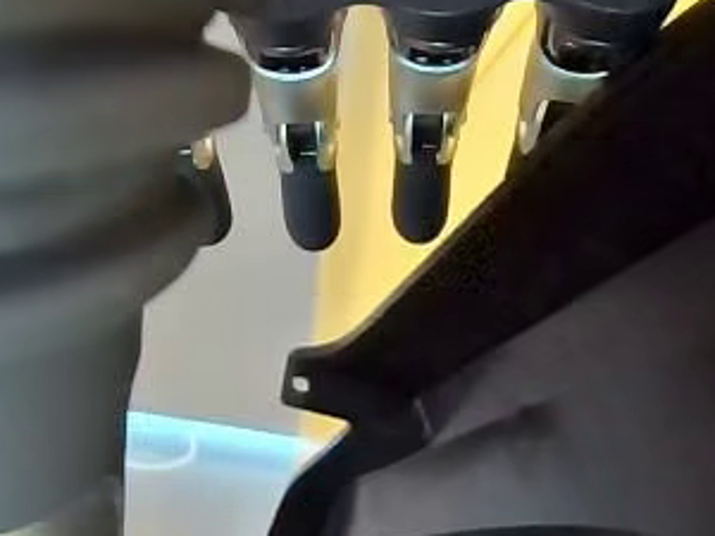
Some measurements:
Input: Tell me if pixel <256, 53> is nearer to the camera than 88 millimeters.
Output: No
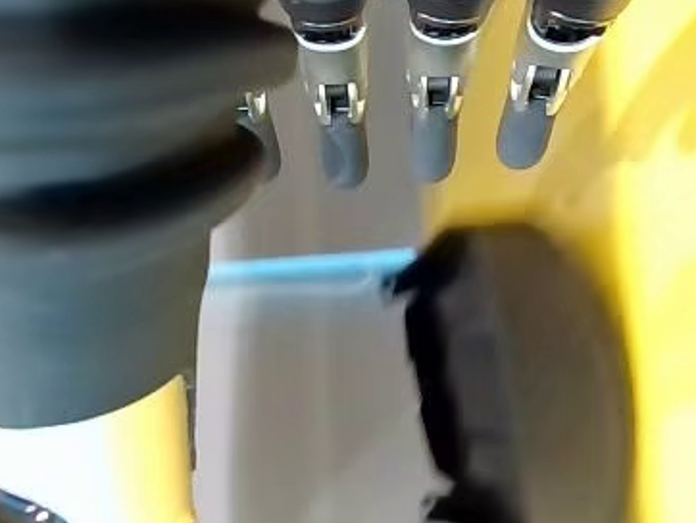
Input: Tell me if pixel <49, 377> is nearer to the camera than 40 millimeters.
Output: No
